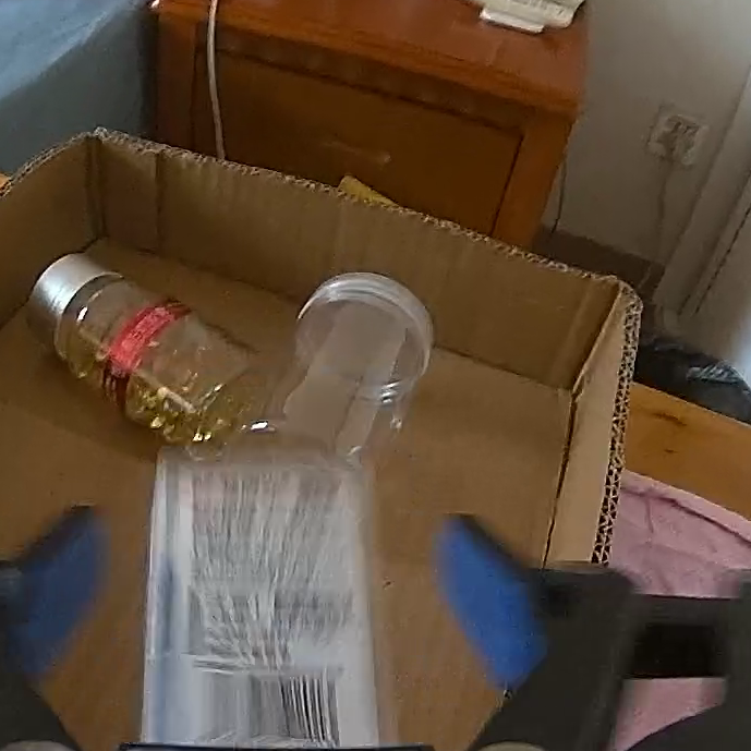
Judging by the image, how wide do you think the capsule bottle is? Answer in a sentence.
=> I'd put it at 4.4 cm.
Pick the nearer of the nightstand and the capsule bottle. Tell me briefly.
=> Looks like the capsule bottle.
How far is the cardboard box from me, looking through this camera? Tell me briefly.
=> Somewhere near 26.8 cm.
